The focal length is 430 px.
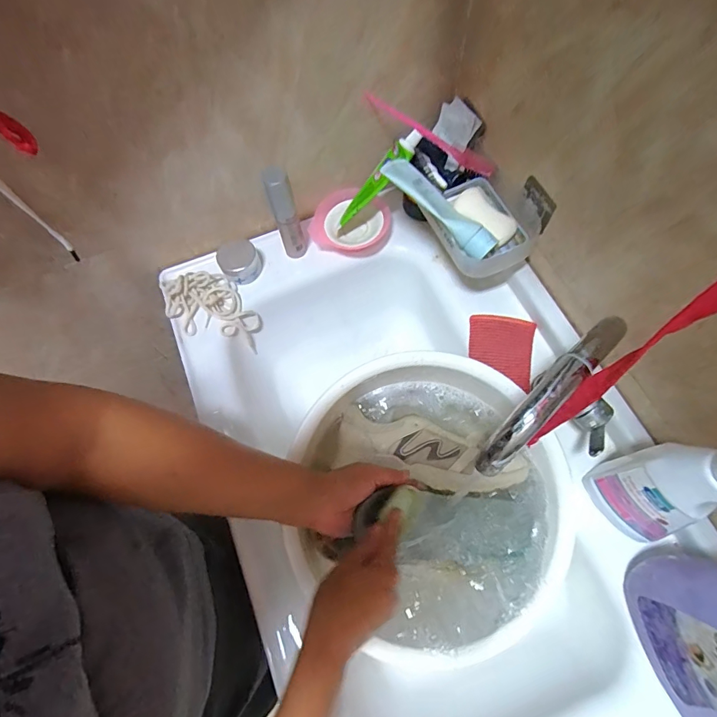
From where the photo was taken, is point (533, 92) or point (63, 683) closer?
point (63, 683)

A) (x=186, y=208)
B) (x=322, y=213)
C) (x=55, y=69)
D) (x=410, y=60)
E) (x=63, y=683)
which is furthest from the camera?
(x=322, y=213)

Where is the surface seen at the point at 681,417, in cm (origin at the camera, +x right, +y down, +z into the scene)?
(34.0, 6.2, 45.2)

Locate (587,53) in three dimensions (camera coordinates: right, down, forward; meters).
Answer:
(0.207, -0.276, 0.389)

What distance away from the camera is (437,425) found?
565 mm

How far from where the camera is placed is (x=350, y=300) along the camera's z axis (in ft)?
2.32

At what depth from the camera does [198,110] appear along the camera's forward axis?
48.8cm

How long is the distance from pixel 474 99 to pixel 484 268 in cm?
23.8

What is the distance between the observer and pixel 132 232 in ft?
1.95

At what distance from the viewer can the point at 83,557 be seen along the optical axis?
30.2cm

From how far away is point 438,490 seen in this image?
1.753ft

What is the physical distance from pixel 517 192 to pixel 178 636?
0.59 metres

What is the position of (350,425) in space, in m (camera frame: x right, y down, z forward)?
(-0.010, 0.088, 0.563)

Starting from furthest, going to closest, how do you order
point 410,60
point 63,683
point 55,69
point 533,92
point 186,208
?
point 186,208
point 410,60
point 533,92
point 55,69
point 63,683

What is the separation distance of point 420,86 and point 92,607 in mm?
659

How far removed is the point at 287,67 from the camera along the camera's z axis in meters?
0.49

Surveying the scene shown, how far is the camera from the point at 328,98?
1.758 feet

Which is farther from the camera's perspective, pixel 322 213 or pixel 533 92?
pixel 322 213

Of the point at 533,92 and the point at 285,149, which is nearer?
the point at 533,92

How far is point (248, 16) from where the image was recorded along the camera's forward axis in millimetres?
430

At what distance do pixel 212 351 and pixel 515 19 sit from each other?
0.55 m

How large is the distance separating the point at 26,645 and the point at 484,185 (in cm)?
63.6

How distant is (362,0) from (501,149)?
232 millimetres
